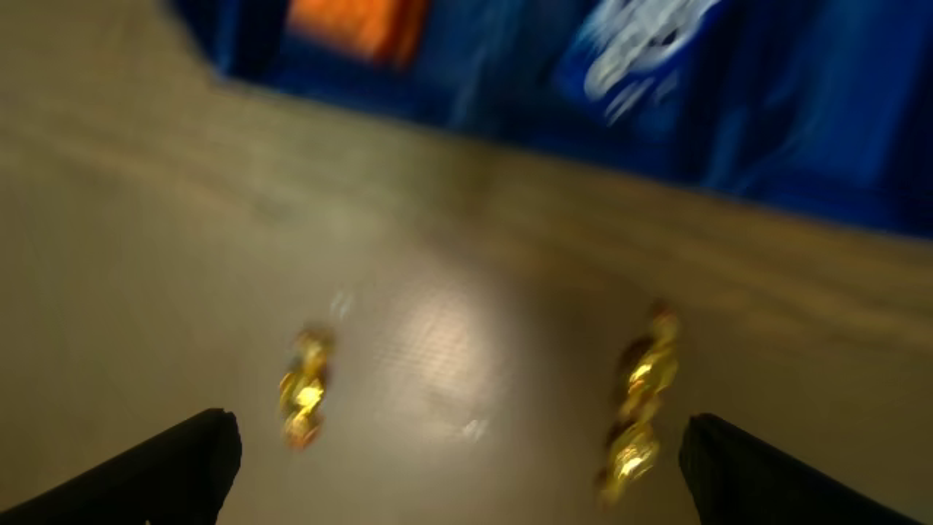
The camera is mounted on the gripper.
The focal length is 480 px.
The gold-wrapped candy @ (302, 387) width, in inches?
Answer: Maybe 0.9 in.
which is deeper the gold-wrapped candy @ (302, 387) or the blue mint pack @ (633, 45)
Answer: My answer is the gold-wrapped candy.
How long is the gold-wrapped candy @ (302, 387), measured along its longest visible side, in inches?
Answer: About 2.5 in.
